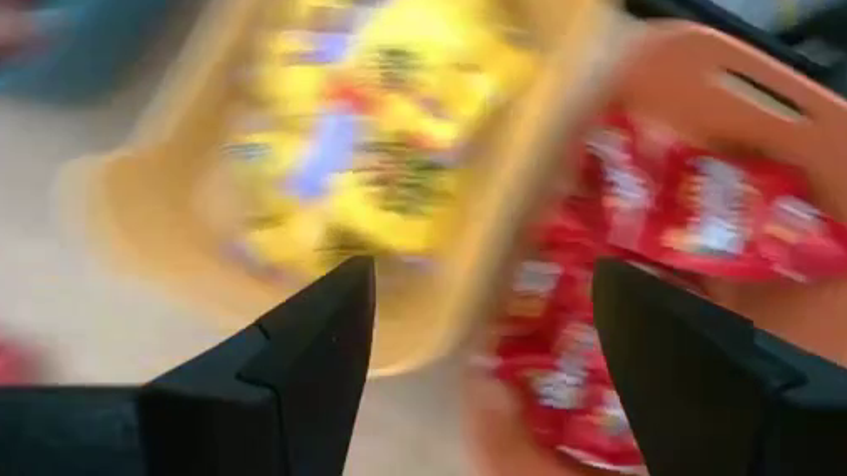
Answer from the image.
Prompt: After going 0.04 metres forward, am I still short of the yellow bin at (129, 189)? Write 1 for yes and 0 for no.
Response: 1

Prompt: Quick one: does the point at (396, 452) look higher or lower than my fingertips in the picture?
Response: The point at (396, 452) is lower in the picture.

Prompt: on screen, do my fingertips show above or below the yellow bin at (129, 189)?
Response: In the photo, the fingertips are below the yellow bin at (129, 189).

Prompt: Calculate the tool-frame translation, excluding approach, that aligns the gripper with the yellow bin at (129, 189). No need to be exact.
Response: It's 13 centimetres to the left and 2 centimetres down.

